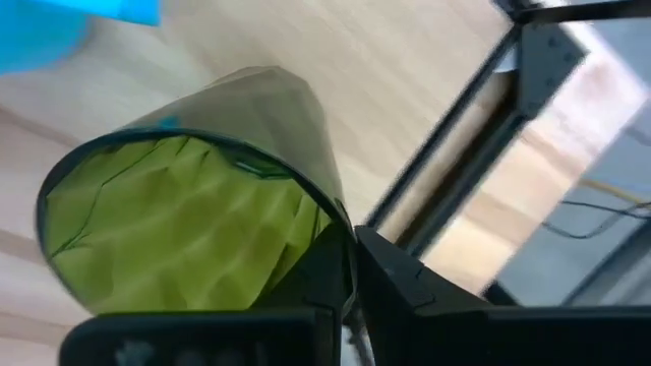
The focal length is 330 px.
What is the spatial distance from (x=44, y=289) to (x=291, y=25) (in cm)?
27.7

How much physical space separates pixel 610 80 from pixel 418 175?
18.8cm

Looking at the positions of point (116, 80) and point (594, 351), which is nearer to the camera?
point (594, 351)

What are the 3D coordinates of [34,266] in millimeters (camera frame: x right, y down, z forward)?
(-222, 65, 250)

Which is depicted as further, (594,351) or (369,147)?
(369,147)

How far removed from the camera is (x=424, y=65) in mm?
248

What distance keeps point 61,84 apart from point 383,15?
0.715 ft

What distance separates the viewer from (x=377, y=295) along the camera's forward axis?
0.080 metres

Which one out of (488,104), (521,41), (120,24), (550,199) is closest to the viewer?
(120,24)

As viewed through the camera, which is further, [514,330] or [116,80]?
[116,80]

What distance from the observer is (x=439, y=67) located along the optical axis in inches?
9.88

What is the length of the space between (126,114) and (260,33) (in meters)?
0.106

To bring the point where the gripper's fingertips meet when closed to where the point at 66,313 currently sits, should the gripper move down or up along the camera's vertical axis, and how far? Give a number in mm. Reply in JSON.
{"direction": "down", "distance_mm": 90}

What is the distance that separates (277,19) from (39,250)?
0.244 meters

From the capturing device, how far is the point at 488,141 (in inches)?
10.73

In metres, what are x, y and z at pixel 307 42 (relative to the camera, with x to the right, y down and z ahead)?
(-0.011, -0.096, 0.226)

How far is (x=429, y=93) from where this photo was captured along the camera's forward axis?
0.256 metres

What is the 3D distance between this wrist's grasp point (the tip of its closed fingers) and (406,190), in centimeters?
18.3

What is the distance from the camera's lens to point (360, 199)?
27.8 cm

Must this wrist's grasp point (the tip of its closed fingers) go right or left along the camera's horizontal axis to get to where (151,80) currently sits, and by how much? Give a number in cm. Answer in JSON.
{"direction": "left", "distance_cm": 12.5}

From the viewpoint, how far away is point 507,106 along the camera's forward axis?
26.9 cm

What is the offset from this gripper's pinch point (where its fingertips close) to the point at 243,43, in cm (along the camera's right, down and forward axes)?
(-6.4, -11.1, 10.9)

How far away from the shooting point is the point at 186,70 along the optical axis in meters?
0.219

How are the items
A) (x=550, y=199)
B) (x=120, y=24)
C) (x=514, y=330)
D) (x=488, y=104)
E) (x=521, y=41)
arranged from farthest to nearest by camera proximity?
1. (x=550, y=199)
2. (x=488, y=104)
3. (x=521, y=41)
4. (x=120, y=24)
5. (x=514, y=330)

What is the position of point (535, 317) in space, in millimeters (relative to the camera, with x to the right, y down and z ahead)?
(23, 15, 35)

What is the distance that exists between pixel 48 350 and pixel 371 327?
33.1 centimetres

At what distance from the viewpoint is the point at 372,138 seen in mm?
261
